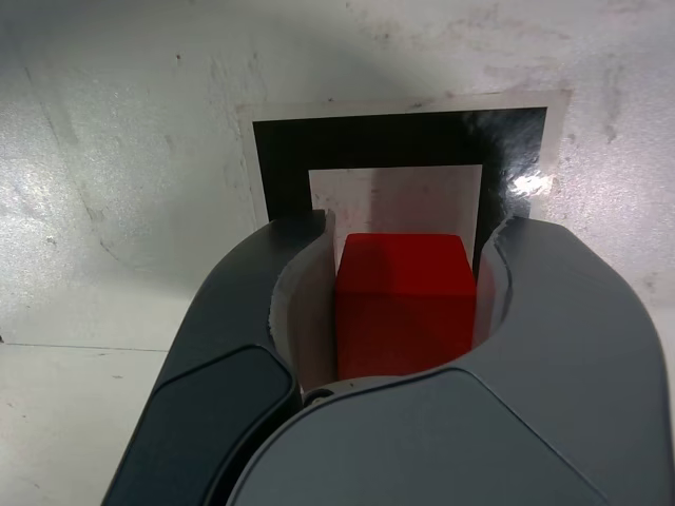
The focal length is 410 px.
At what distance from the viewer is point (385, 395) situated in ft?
0.198

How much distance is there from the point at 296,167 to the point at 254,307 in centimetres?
8.0

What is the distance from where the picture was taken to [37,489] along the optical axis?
30.0 centimetres

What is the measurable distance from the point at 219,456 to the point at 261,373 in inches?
0.56

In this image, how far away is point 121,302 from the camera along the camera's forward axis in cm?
19.5

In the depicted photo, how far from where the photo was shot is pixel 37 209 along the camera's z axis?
17.4 centimetres

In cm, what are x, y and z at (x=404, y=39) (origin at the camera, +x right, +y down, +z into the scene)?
(2.1, -6.6, 12.5)

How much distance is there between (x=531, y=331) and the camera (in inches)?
2.67

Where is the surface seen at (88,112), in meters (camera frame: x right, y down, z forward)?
(-0.090, -0.052, 0.150)

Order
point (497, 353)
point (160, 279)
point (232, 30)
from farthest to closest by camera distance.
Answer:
point (160, 279) → point (232, 30) → point (497, 353)

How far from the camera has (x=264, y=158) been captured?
150 millimetres

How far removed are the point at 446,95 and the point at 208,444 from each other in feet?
0.393

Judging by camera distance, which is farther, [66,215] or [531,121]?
[66,215]

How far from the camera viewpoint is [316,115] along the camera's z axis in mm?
140

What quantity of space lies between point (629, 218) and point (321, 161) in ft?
0.365

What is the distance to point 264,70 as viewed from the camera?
0.135m

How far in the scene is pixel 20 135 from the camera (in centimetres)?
15.8

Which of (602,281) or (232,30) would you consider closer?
(602,281)

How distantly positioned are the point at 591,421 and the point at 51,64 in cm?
18.3

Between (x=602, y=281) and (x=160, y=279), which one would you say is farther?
(x=160, y=279)

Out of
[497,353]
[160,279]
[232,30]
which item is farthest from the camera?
[160,279]

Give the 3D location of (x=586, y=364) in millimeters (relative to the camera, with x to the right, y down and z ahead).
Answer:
(38, 17, 62)
